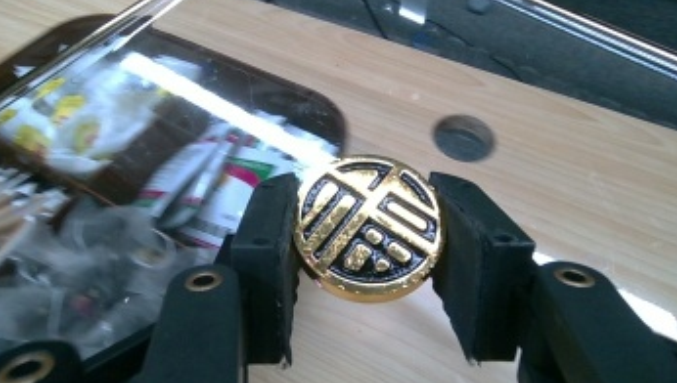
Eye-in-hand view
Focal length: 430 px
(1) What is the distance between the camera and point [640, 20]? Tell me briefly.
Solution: Point [640, 20] is at a depth of 150.7 cm.
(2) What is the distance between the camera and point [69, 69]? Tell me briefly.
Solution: Point [69, 69] is at a depth of 31.3 cm.
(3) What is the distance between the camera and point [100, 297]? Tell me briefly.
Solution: Point [100, 297] is at a depth of 21.1 cm.
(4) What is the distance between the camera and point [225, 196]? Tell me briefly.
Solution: Point [225, 196] is at a depth of 25.7 cm.
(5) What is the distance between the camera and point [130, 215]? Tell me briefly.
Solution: Point [130, 215] is at a depth of 23.2 cm.
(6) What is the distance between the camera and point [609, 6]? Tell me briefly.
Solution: Point [609, 6] is at a depth of 154.6 cm.
